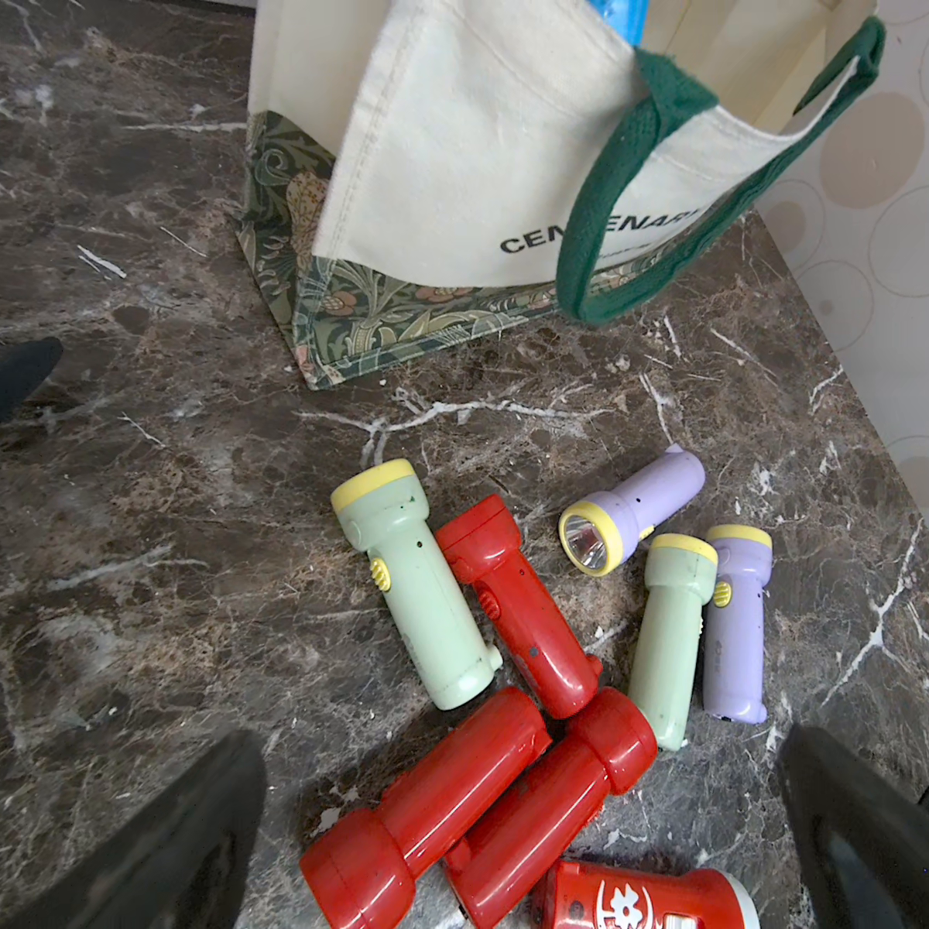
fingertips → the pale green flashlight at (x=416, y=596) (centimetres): 17
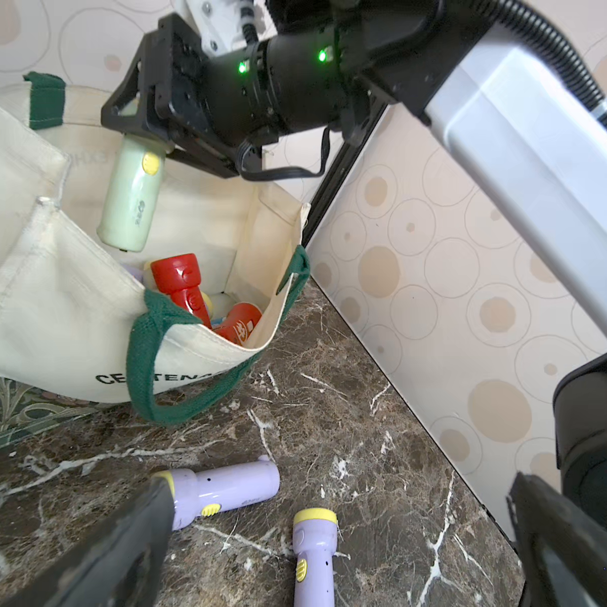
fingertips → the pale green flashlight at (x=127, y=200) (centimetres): 24
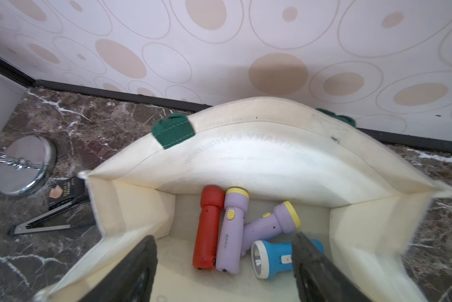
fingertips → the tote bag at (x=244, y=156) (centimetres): 17
